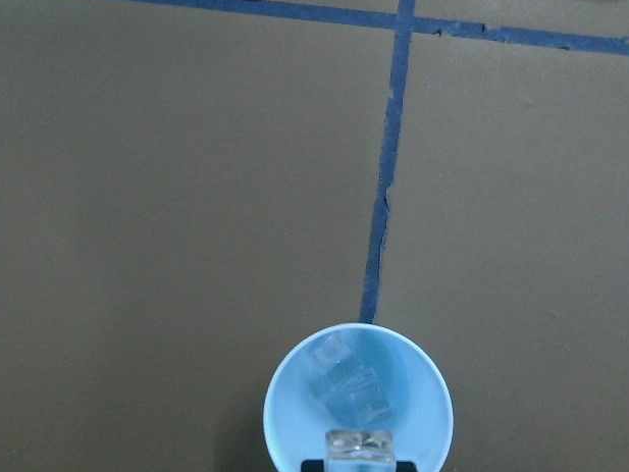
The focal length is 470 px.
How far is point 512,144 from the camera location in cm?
27.9

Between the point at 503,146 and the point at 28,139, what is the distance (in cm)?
28.7

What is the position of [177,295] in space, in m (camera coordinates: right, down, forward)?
(-0.081, 0.035, 0.280)

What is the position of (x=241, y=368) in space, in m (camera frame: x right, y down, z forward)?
(-0.043, 0.078, 0.276)

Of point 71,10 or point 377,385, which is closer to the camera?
point 377,385

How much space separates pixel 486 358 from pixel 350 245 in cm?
10.3

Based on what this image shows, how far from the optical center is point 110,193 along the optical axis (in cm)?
28.4

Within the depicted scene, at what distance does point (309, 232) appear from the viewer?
28.0 centimetres

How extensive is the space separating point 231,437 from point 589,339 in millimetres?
215

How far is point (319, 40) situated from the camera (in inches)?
11.26

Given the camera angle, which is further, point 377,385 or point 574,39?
point 574,39

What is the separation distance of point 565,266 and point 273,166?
181 millimetres

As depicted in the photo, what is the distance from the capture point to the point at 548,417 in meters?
0.270

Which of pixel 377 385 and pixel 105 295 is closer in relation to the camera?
pixel 377 385

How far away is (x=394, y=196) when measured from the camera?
0.917ft

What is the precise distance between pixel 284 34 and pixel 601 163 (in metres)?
0.205

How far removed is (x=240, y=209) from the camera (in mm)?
282

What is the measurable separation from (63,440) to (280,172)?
0.203 metres

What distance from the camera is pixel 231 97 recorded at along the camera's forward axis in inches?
11.24

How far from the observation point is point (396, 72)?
11.15 inches

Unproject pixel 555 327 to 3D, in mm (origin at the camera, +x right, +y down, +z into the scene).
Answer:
(140, 53, 273)
